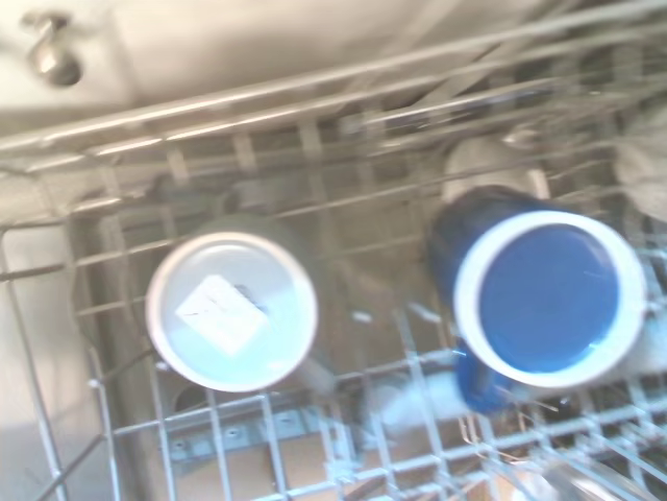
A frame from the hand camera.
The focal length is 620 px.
What's nearer the camera in this picture, the point at (158,316) or the point at (179,435)? Answer: The point at (158,316)
Work out how far the point at (569,431) is from the point at (356,157). Answer: Approximately 22.3 centimetres
What distance separates the point at (292,422) from the camera? Answer: Approximately 41.8 centimetres
